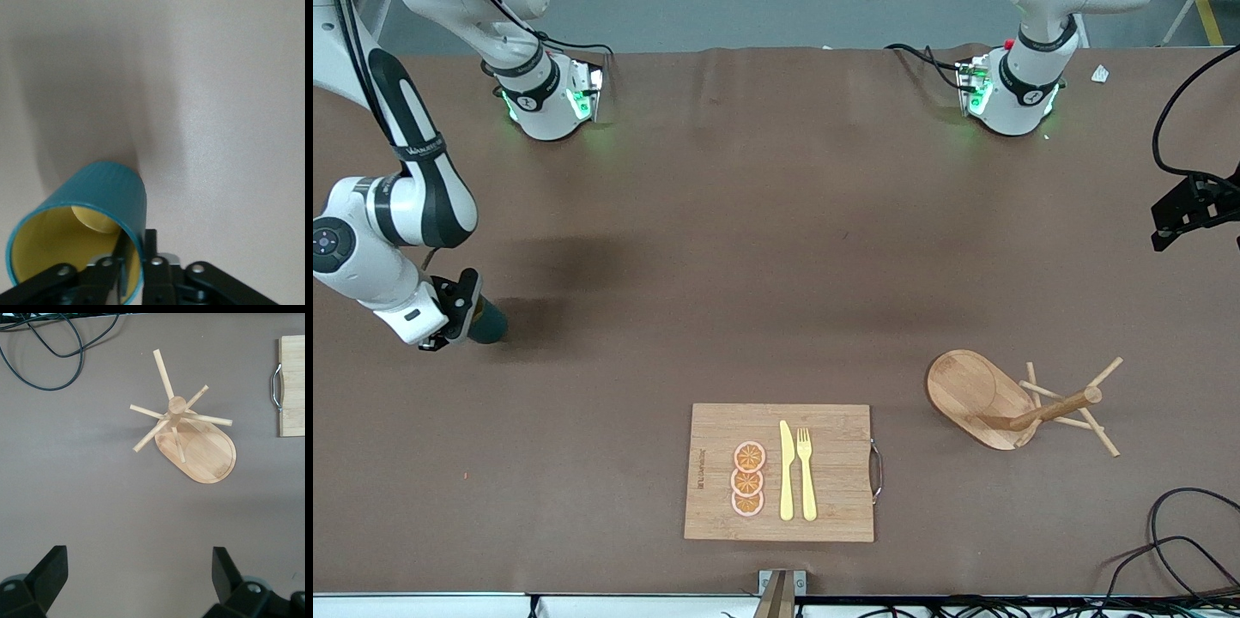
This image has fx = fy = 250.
From the camera, how far is the toppled wooden peg stand seen at column 204, row 446 in centimeters?
It's 61 cm away.
What is the depth value of the point at column 170, row 364 in centimeters?
62 cm or so.
Tell me how far into the scene the point at column 116, row 342 sits, measured from the camera. (Unit: centimeters)
62 cm or so.
I want to know how far the point at column 233, row 479 is from the camera. (Unit: centimeters)
Around 62 cm.
What's the camera depth reading for the point at column 281, row 527 in centimeters?
Looks like 62 cm.
What distance separates the point at column 146, row 521 from the camera in centimeters?
64 cm.
In three-dimensional space, how far apart are the toppled wooden peg stand seen at column 204, row 446 and the point at column 233, row 479 in centimeters?
The distance is about 11 cm.
